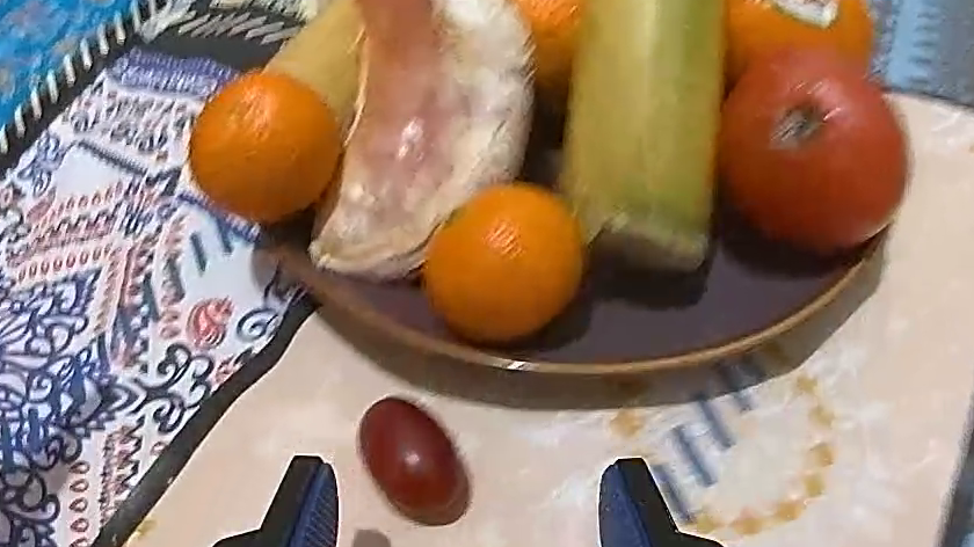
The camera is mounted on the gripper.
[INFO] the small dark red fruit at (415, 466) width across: 1.7 centimeters
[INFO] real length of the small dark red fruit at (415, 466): 2.9 centimeters
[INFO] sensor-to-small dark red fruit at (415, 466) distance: 14.0 centimeters
